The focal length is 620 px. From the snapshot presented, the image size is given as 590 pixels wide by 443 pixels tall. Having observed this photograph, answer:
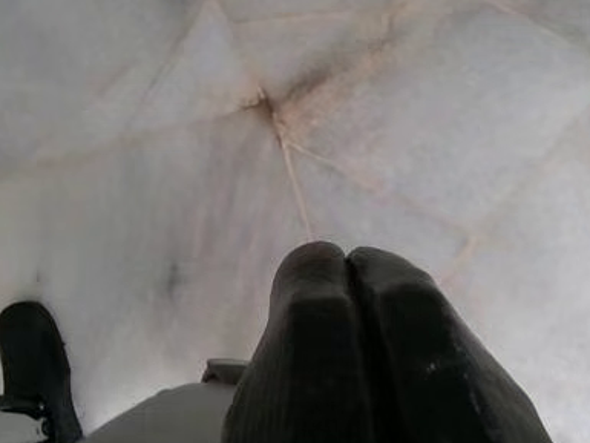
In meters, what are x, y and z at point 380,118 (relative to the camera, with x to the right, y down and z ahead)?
(0.091, -0.109, 0.660)

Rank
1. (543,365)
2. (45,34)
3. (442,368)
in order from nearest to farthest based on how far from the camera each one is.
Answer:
(442,368) < (543,365) < (45,34)

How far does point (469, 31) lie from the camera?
0.659m

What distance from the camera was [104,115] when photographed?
27.08 inches

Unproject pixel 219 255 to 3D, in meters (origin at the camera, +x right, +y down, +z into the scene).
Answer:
(-0.081, 0.037, 0.665)

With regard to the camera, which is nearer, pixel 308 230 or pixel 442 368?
pixel 442 368

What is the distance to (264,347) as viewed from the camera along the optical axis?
0.070 metres

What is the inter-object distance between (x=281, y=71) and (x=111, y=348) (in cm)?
35.5

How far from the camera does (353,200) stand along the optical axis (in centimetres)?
65.7

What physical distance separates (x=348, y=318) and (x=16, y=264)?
2.289 feet

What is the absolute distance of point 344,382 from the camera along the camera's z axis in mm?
61

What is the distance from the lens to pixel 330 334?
6.6 centimetres

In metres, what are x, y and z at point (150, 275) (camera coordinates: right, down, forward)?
(-0.158, 0.059, 0.671)

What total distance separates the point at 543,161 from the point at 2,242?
1.964 feet

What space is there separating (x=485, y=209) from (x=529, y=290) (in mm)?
96

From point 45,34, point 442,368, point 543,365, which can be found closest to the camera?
point 442,368

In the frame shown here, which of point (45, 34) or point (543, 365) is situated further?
point (45, 34)

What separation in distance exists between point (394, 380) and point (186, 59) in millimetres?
664

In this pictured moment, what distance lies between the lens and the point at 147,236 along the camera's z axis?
2.212 ft

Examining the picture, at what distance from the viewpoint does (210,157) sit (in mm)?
674

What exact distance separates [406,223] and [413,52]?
0.182 m

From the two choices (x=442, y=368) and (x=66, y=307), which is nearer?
(x=442, y=368)

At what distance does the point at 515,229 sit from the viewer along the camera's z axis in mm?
646
